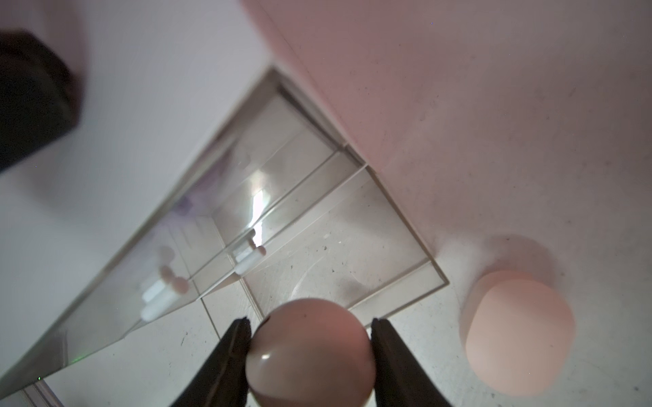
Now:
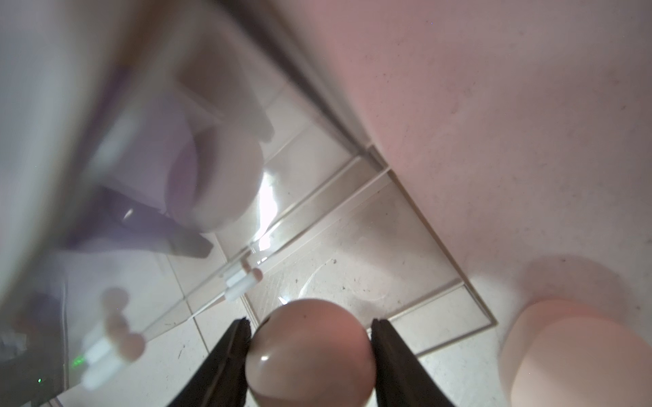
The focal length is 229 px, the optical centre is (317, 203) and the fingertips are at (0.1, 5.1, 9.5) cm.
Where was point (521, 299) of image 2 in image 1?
[476, 272]
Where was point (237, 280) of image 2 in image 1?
[245, 256]
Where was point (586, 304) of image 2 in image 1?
[524, 273]
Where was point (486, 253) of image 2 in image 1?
[448, 236]
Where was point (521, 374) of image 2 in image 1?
[473, 331]
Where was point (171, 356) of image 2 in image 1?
[174, 344]
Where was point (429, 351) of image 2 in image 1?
[398, 310]
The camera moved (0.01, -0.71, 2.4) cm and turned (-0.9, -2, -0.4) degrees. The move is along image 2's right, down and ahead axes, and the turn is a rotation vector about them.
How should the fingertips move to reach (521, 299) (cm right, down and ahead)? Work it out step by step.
Match in image 1: (476, 272)
Lens distortion: small
Without the rotation = (476, 272) rotated by (0.9, 2, 0.4) degrees = (487, 271)
Parallax in x = 487 − 521 = -34 px
Pixels from centre = 487 − 317 = 170 px
Depth = (focal length × move right − pixels from centre × move ahead) ÷ parallax = (229 × 0.01 − 170 × 2.4) ÷ (-34) = (2.29 − 408) ÷ (-34) = -405.71 ÷ (-34) = 11.9 cm
Right of the camera ≈ 10.7 cm
Down from the camera ≈ 4.7 cm
Offset = (right, down, depth) − fingertips = (10.7, 4.7, 11.9) − (0.1, 5.1, 9.5) = (10.6, -0.4, 2.4) cm
If I closed now, would that point be between the fingertips? no
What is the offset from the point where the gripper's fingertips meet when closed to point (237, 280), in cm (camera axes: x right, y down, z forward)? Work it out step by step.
Match in image 1: (245, 256)
Lens distortion: small
Without the rotation = (245, 256) rotated by (0.9, 2, 0.4) degrees = (254, 251)
Parallax in y = 251 − 280 = -29 px
Pixels from centre = 251 − 203 = 48 px
Depth = (focal length × move down − pixels from centre × move ahead) ÷ parallax = (229 × (-0.71) − 48 × 2.4) ÷ (-29) = (-162.59 − 115.2) ÷ (-29) = -277.79 ÷ (-29) = 9.6 cm
Right of the camera ≈ -3.3 cm
Down from the camera ≈ 3.0 cm
Offset = (right, down, depth) − fingertips = (-3.3, 3.0, 9.6) − (0.1, 5.1, 9.5) = (-3.4, -2.1, 0.1) cm
If I closed now, would that point be between the fingertips? maybe
